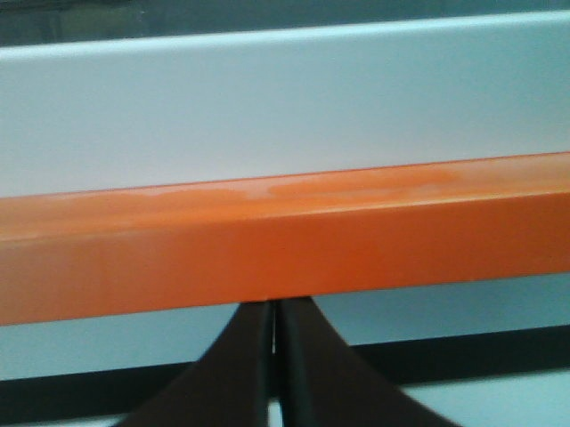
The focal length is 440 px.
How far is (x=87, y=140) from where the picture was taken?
116mm

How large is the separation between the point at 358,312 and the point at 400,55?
90 millimetres

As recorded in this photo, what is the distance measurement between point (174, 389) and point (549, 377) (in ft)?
0.462

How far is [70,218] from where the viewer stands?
0.103 meters

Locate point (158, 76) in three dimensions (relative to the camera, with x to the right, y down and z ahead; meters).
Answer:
(-0.029, -0.030, 0.111)

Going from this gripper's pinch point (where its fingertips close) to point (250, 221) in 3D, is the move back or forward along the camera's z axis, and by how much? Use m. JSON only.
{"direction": "back", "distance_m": 0.022}

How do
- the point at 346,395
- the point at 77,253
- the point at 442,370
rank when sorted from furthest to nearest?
the point at 442,370
the point at 77,253
the point at 346,395

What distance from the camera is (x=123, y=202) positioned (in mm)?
110

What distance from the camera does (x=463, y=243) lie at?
10.1 cm

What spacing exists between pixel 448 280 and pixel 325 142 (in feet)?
0.150

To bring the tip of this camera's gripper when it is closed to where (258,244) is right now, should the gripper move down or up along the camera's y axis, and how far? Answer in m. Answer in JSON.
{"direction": "up", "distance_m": 0.019}

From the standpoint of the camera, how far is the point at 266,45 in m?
0.109

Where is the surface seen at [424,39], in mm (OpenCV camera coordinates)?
(38, -40, 113)

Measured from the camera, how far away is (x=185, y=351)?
0.173 meters

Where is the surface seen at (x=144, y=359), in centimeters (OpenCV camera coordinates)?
(-5.0, 6.3, 16.9)

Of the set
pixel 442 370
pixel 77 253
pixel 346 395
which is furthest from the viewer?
pixel 442 370

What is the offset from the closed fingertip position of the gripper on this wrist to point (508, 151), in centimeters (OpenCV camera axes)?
(6.4, -4.2, 0.2)

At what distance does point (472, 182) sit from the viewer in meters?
0.109

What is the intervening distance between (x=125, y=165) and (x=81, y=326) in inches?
3.36

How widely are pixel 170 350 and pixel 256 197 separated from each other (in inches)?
3.84

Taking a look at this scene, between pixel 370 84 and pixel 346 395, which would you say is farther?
pixel 370 84

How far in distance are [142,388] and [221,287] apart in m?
0.087

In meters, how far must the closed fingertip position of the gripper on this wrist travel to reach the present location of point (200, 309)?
0.060

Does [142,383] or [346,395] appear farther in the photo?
[142,383]

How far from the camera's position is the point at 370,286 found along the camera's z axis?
0.339ft

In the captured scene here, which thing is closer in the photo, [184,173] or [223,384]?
[223,384]

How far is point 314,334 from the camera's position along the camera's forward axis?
0.085m
